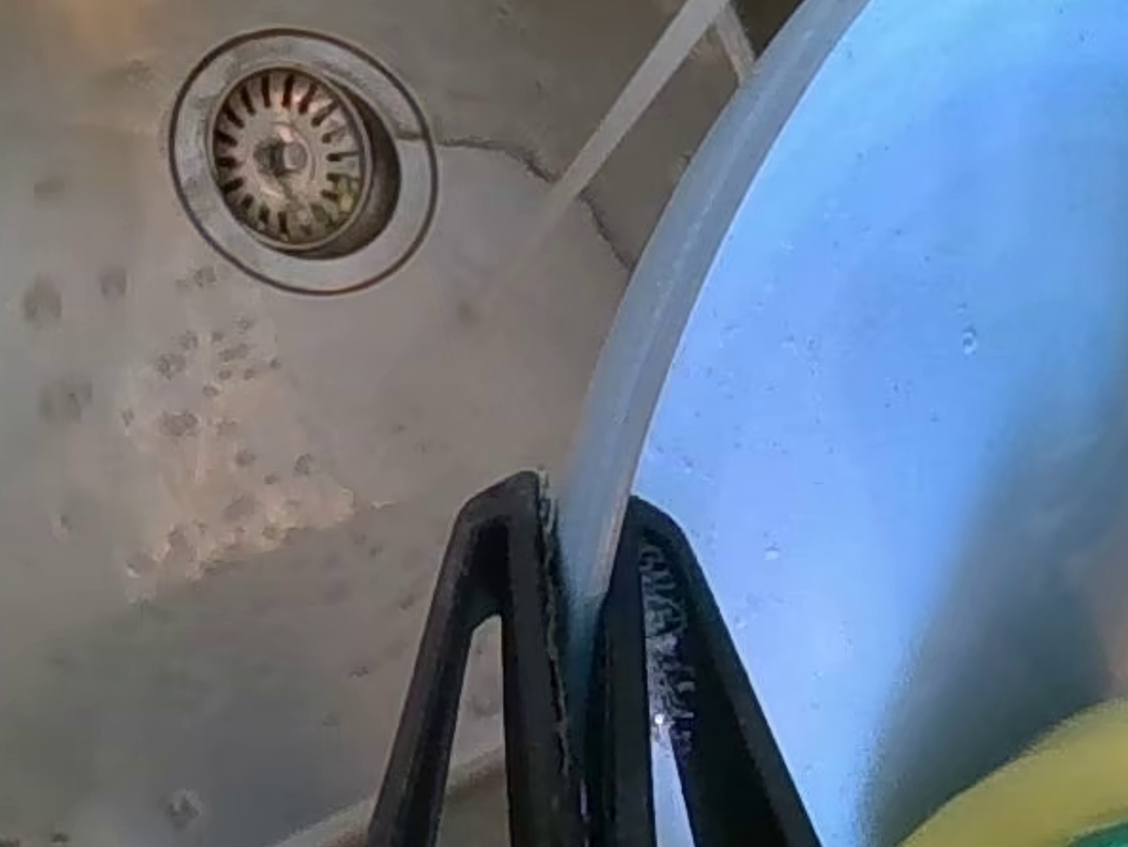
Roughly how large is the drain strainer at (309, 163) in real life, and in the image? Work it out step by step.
Real span ≈ 11.6 cm
Edges: (173, 163), (432, 163)
Span in pixels = 432 - 173 = 259 px
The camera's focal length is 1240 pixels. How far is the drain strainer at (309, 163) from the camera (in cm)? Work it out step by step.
Distance = focal length × real span / span in pixels = 1240 × 11.6 / 259 = 55.5 cm
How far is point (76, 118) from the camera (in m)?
0.50
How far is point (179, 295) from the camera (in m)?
0.51
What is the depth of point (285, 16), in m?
0.54
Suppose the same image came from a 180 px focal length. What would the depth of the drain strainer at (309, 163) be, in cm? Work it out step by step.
Distance = focal length × real span / span in pixels = 180 × 11.6 / 259 = 8.1 cm
